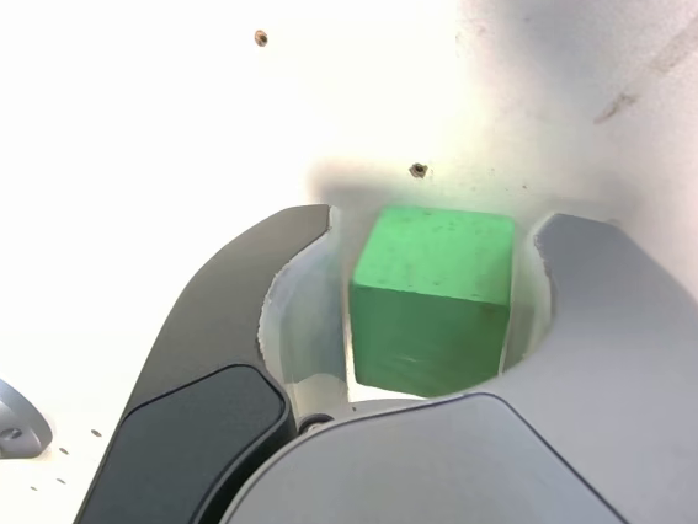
[INFO] measured distance the green cube @ (430,297) to the point at (504,25): 7 cm
[INFO] measured distance the point at (586,112) to the point at (207,240): 13 cm
[INFO] measured distance the point at (646,304) to the point at (272,5): 11 cm
[INFO] measured distance the point at (457,202) to the point at (241,181): 7 cm
[INFO] the point at (207,240) camera range: 19 cm
[INFO] depth to the point at (457,202): 15 cm
[INFO] nearer to lens (the green cube @ (430,297) / the point at (241,181)): the green cube @ (430,297)
[INFO] camera depth of the point at (586,112): 12 cm
